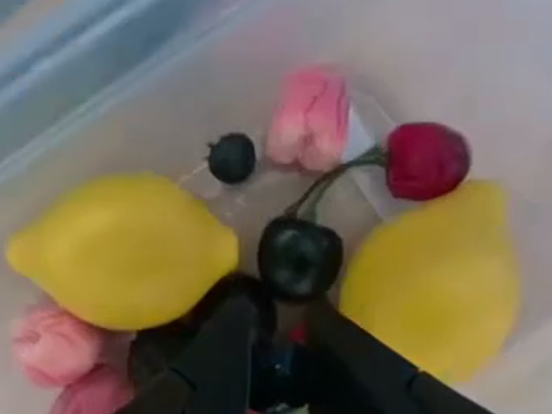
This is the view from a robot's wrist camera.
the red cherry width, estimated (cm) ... 2.3
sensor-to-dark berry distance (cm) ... 15.3
